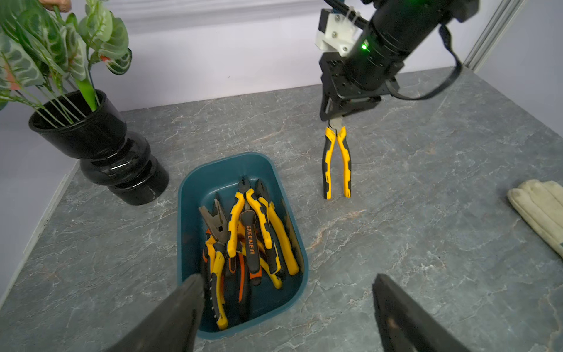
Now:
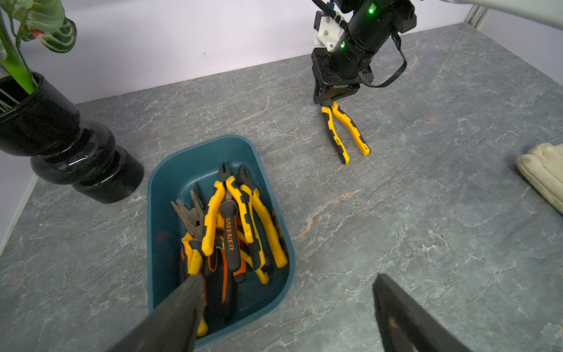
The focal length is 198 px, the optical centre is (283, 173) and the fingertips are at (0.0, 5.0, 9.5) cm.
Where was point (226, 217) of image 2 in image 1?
[247, 225]
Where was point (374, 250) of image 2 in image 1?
[377, 265]
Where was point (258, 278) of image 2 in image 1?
[272, 283]
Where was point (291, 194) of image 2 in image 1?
[302, 209]
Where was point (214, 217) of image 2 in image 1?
[236, 224]
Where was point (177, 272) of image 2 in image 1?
[199, 272]
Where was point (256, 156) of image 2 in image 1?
[274, 172]
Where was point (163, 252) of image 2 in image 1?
[187, 252]
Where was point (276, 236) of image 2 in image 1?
[289, 246]
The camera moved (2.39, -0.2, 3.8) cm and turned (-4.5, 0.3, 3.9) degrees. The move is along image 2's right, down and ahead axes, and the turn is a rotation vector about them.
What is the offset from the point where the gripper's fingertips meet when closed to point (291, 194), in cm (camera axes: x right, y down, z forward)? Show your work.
Match in image 1: (302, 209)
Lens distortion: small
Without the rotation = (302, 209) rotated by (4.5, -0.3, -3.9) degrees = (303, 192)
Disparity in x = 303 - 291 = 12 px
Pixels from centre = 303 - 283 = 20 px
Depth = (focal length · move right - pixels from centre · move ahead) / disparity = (198 · 2.39 - 20 · 3.8) / 12 = (473.22 - 76) / 12 = 397.22 / 12 = 33.1 cm
Right of the camera ≈ 1.2 cm
Down from the camera ≈ 3.3 cm
Offset = (right, down, depth) - fingertips = (1.2, 3.3, 33.1) - (0.0, 5.0, 9.5) = (1.2, -1.7, 23.6) cm
Between the fingers? no
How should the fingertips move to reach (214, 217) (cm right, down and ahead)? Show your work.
Match in image 1: (236, 224)
Lens distortion: small
Without the rotation = (236, 224) rotated by (4.5, -0.3, -3.9) degrees = (239, 211)
Disparity in x = 239 - 214 = 25 px
Pixels from centre = 239 - 283 = -44 px
Depth = (focal length · move right - pixels from centre · move ahead) / disparity = (198 · 2.39 - (-44) · 3.8) / 25 = (473.22 - (-167.2)) / 25 = 640.42 / 25 = 25.6 cm
Right of the camera ≈ -9.0 cm
Down from the camera ≈ 5.4 cm
Offset = (right, down, depth) - fingertips = (-9.0, 5.4, 25.6) - (0.0, 5.0, 9.5) = (-9.0, 0.4, 16.1) cm
Between the fingers? no
